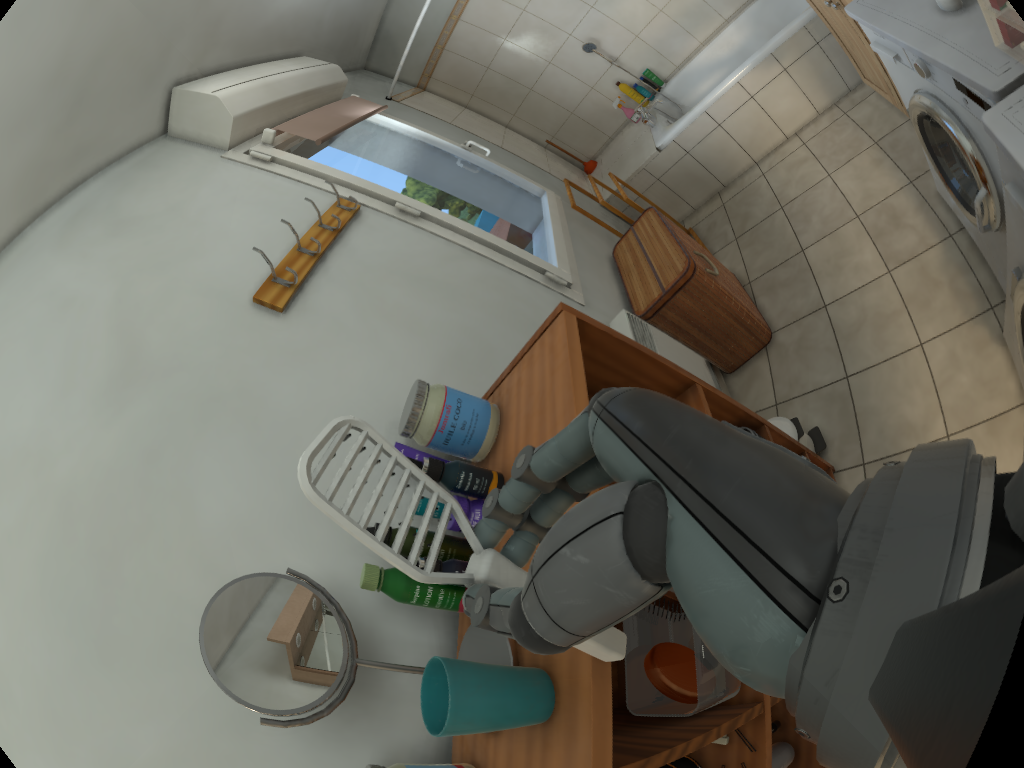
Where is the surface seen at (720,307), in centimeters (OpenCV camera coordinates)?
(78.5, -28.8, 125.6)

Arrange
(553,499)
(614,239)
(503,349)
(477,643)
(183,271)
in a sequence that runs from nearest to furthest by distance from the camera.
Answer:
(553,499) → (477,643) → (183,271) → (503,349) → (614,239)

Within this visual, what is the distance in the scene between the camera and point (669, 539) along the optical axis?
0.234 ft

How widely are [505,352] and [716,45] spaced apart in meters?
2.528

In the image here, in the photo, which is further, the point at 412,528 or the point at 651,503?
the point at 412,528

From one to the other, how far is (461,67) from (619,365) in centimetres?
268.9

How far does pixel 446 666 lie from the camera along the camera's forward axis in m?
0.233

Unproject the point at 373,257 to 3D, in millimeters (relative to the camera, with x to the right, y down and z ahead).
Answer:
(-338, -309, 846)

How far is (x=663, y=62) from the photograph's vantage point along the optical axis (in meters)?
1.735

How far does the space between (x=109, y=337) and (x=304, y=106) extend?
1300mm

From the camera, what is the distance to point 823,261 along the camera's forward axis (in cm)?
117.6

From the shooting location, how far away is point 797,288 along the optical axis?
128.9cm

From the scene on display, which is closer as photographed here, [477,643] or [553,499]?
[553,499]

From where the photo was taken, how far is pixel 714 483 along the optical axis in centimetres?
6.8

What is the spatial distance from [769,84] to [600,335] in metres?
2.013

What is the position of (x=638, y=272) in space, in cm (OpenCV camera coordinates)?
(50.8, -44.8, 141.8)

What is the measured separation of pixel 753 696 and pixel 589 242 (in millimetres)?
1728

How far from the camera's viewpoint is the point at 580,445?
15.2 cm

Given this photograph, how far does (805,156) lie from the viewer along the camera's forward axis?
1.303 m

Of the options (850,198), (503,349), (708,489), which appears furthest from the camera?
(850,198)

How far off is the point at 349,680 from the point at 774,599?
397 mm

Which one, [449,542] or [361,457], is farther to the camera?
[361,457]

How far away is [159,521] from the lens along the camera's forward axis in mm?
328
